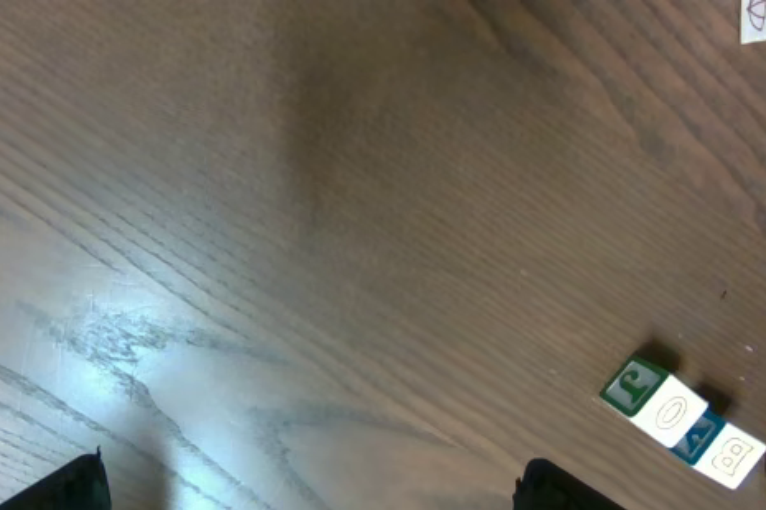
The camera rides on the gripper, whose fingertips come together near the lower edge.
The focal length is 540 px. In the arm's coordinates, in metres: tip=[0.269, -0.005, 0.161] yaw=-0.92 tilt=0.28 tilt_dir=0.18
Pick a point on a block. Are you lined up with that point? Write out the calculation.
Block: pixel (735, 451)
Spot straight below the gripper: (266, 295)
Gap right in the picture ~ 0.241 m
Gap up in the picture ~ -0.081 m
Picture right, in the arm's axes = (cos(yaw), sin(yaw)) = (cos(-0.92), sin(-0.92)) = (0.606, -0.796)
Picture up, in the arm's axes = (-sin(yaw), cos(yaw)) = (0.796, 0.606)
Move = gap right * picture right + gap up * picture up = 0.241 * (0.606, -0.796) + (-0.081) * (0.796, 0.606) = (0.082, -0.241) m
New position = tip + move = (0.269, -0.005) + (0.082, -0.241) = (0.351, -0.246) m
Length of the move = sqrt(0.082**2 + (-0.241)**2) = 0.255 m
Lined up (within 0.02 m)? 0.255 >= 0.02, so no
